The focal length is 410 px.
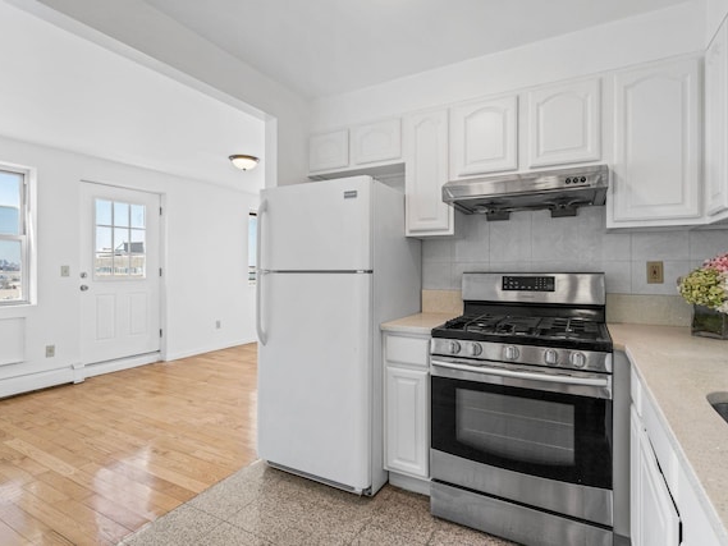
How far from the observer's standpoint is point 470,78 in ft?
7.90

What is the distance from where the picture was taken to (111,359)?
4.74 meters

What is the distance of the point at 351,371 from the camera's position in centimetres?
211

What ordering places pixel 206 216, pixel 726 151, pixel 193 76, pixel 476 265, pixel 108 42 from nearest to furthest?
pixel 726 151 < pixel 108 42 < pixel 193 76 < pixel 476 265 < pixel 206 216

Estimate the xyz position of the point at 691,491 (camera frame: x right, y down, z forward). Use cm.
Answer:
(60, 40, 72)

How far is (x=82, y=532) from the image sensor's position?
1919 mm

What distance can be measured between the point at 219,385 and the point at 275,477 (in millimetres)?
2053

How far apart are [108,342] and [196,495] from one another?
3.19 meters

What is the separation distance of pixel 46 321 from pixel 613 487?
4838mm

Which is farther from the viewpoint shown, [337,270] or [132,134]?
[132,134]

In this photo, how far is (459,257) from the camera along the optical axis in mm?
2657

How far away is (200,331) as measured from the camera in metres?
5.61

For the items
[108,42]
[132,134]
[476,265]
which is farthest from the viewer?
[132,134]

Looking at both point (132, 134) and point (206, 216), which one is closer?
point (132, 134)

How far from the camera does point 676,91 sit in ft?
6.03

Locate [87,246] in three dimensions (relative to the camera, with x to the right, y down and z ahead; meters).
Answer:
(-2.97, -0.29, 4.52)

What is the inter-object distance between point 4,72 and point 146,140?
1.28 metres

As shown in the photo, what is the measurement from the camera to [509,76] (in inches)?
90.0

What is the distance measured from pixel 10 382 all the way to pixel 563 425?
4630 mm

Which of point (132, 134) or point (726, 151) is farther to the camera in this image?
point (132, 134)

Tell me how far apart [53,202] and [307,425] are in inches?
146

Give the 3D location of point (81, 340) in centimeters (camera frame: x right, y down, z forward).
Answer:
(-296, 71, 441)

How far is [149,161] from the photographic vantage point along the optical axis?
461 centimetres
